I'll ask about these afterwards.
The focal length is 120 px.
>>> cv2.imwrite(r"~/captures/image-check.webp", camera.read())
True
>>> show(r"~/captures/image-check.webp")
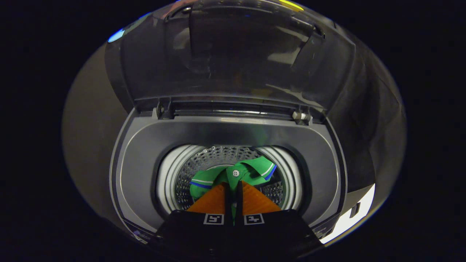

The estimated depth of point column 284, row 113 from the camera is 7.5 in.
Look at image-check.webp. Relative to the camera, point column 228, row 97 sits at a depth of 6.5 in.
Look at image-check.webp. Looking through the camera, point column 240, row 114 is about 7.0 in away.
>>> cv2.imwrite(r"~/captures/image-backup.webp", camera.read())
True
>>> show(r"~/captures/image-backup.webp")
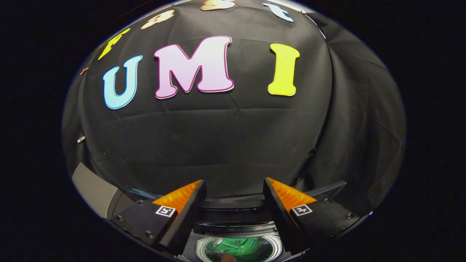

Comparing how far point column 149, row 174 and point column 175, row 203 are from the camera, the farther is point column 149, row 174.
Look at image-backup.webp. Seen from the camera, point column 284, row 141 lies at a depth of 23.0 in.
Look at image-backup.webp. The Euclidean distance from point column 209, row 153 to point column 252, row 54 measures 22.2 in.
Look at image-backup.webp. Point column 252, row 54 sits 14.6 in from the camera.
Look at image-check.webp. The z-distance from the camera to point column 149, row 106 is 6.3 in.
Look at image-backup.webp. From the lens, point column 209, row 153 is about 22.5 in away.
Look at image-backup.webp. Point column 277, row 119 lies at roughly 20.7 in from the camera.
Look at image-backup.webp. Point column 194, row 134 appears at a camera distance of 20.5 in.
